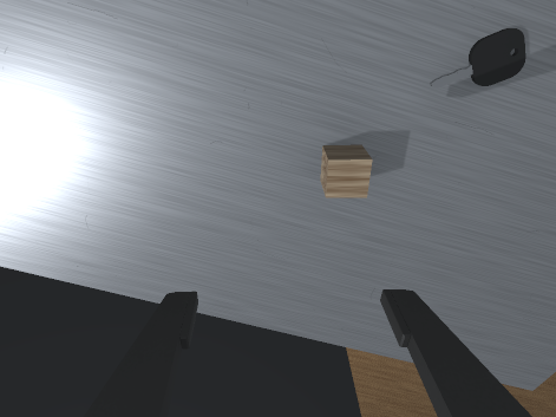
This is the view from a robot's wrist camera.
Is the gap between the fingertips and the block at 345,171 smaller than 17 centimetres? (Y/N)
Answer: Y
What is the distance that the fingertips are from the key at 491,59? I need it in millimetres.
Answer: 175 millimetres
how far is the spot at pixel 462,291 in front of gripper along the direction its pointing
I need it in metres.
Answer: 0.109 metres
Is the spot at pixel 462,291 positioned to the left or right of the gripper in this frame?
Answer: right
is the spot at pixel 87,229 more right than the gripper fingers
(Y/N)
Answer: N
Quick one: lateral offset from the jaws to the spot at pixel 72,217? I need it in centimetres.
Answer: 15.2 centimetres left
